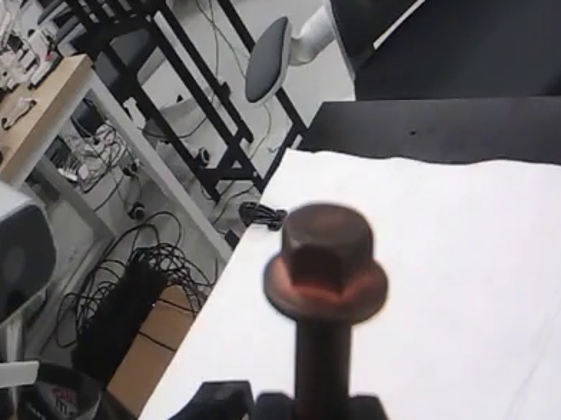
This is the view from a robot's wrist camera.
Give me the depth of the spot at (528, 253). I need it in cm.
47.2 cm
Find the distance between the spot at (99, 265) and the camera. I need it in cm.
206.6 cm
Report the depth value at the spot at (524, 49). I need it in cm.
97.3 cm
Find the distance between the spot at (454, 292) and the camera. I need it in cm.
49.4 cm
Need to know if the spot at (382, 152) is further from the camera than the spot at (414, 230). Yes or no?
yes
The spot at (399, 195) — depth? I need it in cm.
59.8 cm
